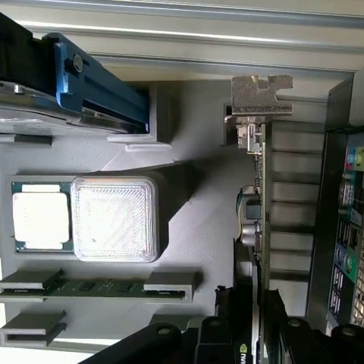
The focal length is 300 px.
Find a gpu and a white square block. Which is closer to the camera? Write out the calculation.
Gpu: pixel (260, 216), depth ~ 13.2 cm
White square block: pixel (117, 218), depth ~ 9.1 cm
Depths: 9.1 < 13.2
Closer to the camera: white square block
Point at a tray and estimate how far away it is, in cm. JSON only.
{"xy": [202, 242], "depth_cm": 23.7}
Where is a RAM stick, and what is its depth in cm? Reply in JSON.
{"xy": [96, 287], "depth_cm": 23.4}
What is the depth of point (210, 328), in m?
0.094
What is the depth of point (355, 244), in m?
0.190
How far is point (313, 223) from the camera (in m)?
0.237
